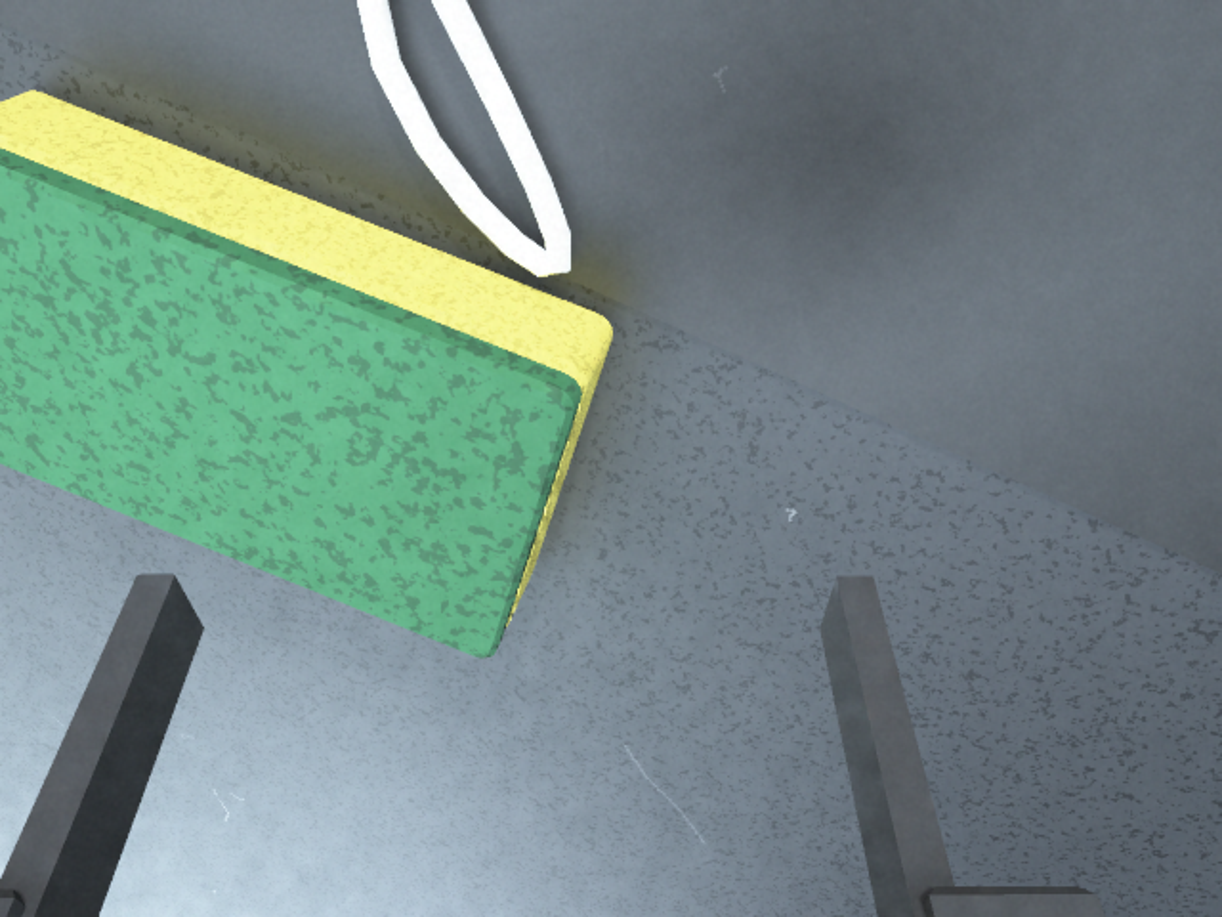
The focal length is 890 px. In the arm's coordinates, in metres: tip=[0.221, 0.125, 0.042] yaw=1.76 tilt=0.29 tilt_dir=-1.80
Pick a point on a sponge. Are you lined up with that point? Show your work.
Sponge: at (281, 375)
Spot straight below the gripper: (635, 335)
Offset right in the picture ≈ -0.052 m
Offset up in the picture ≈ 0.000 m
Picture right, in the arm's axes = (cos(yaw), sin(yaw)) = (cos(1.76), sin(1.76)) = (-0.188, 0.982)
Picture up, in the arm's axes = (-sin(yaw), cos(yaw)) = (-0.982, -0.188)
Move = offset right × picture right + offset up × picture up = -0.052 × (-0.188, 0.982) + 0.000 × (-0.982, -0.188) = (0.010, -0.051) m
Goal = tip + move = (0.221, 0.125) + (0.010, -0.051) = (0.231, 0.074) m
Length of the move = √(0.010² + (-0.051)²) = 0.052 m
Lined up (within 0.02 m)? 0.052 ≥ 0.02, so no
